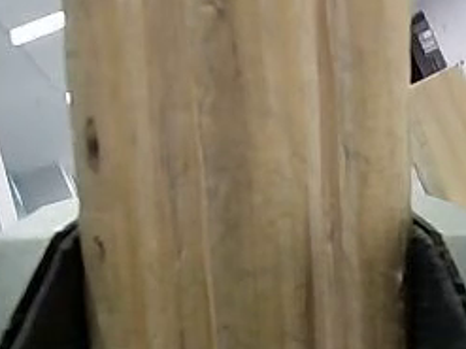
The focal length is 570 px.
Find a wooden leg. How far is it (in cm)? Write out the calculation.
Pixel: (240, 8)
Opposite edges: (82, 234), (407, 231)
Span in the image = √((407 - 82)² + (234 - 231)²) = 325 px
Actual span ≈ 4.3 cm
Distance = focal length × actual span / span in the image = 570 × 4.3 / 325 = 7.5 cm
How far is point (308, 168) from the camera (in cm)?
7.4
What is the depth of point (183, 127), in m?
0.073
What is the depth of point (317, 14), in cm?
7.5
